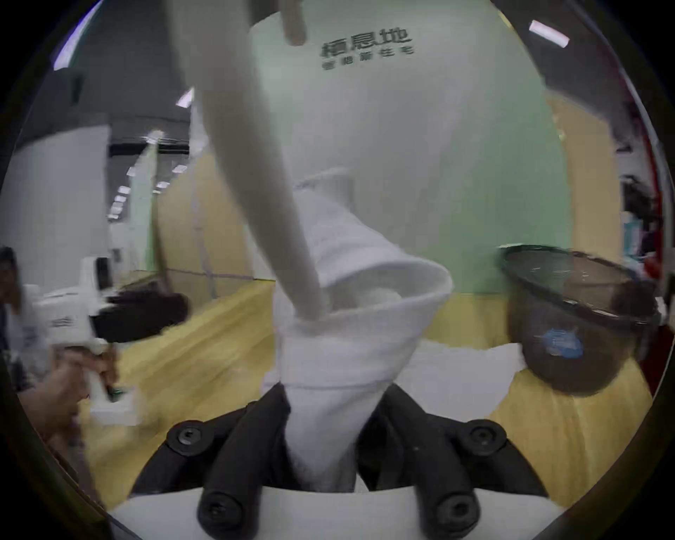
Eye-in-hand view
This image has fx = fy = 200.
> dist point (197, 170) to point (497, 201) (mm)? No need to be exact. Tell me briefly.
Just about 1259 millimetres.
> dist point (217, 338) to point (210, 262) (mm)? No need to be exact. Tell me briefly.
Just about 701 millimetres.
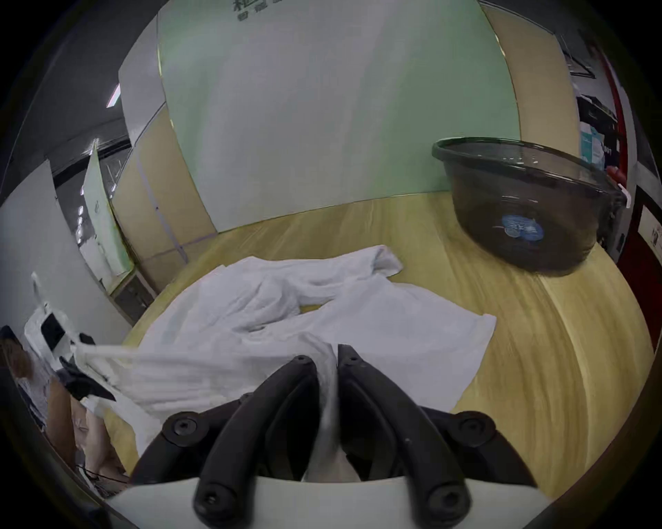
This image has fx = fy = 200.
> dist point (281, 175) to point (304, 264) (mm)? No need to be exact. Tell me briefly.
Just about 395 millimetres.
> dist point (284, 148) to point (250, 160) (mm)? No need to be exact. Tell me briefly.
Just about 129 millimetres.
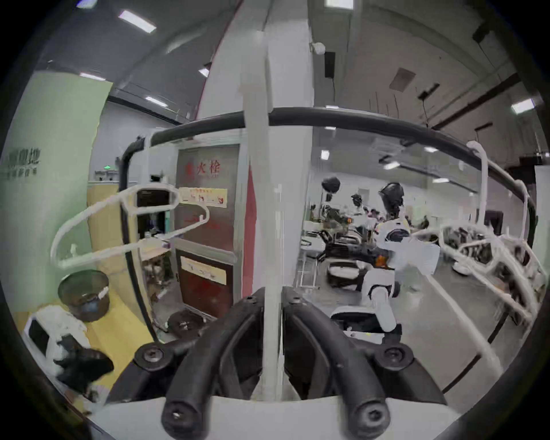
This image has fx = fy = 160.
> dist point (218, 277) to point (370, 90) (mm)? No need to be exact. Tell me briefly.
Just about 4855 millimetres.
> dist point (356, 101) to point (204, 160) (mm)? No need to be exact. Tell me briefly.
Just about 4287 millimetres.
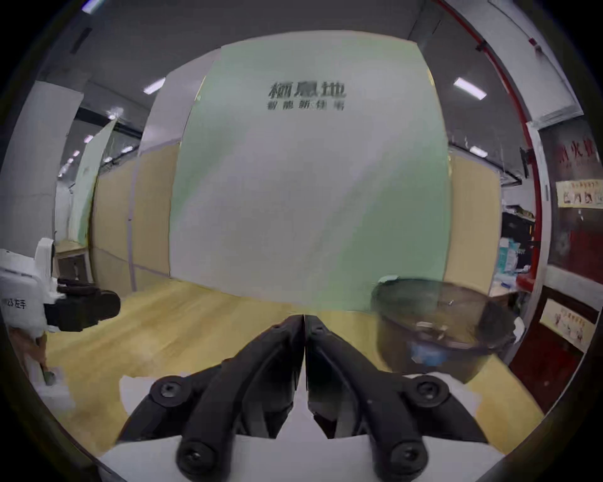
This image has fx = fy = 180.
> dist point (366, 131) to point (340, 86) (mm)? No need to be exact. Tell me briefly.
Just about 236 millimetres.
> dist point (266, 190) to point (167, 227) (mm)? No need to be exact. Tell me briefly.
Just about 506 millimetres.
